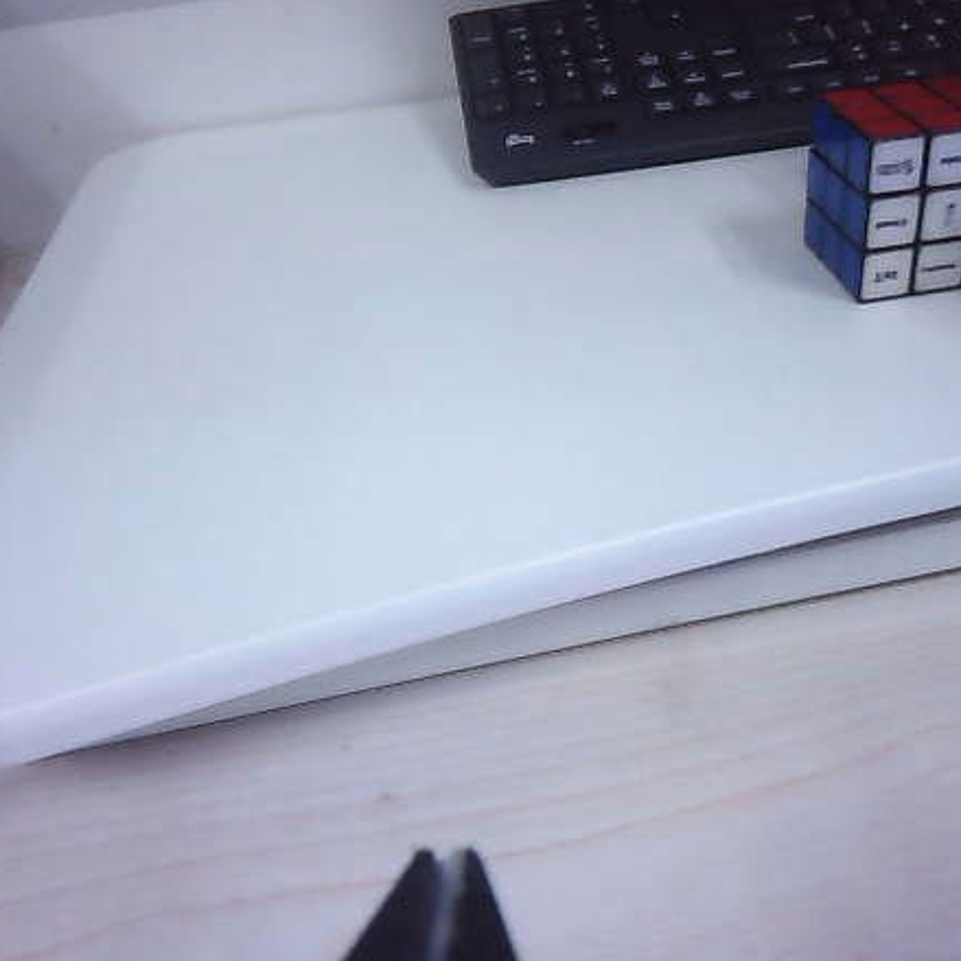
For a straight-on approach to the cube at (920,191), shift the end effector 13.1 centimeters to the right and 0.0 centimeters up.
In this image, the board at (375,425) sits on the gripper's left.
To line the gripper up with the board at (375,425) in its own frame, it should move 4.9 centimeters to the left and 6.4 centimeters down.
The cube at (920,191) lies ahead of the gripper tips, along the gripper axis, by 27.4 centimeters.
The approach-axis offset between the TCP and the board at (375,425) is 22.5 centimeters.
